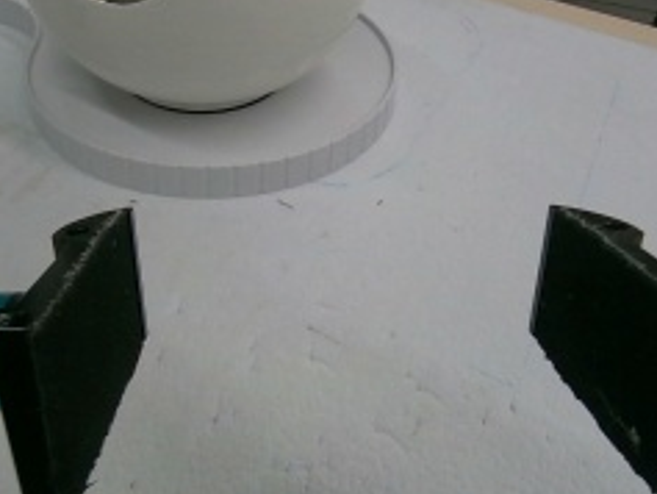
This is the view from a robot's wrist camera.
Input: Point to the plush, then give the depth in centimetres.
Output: I'd need a view that shows the plush, and this one doesn't.
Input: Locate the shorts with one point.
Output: I can't find the shorts in this picture.
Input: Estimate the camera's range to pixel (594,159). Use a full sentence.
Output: Pixel (594,159) appears at a camera distance of 27.0 centimeters.
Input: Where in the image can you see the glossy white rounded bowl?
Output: (189,18)
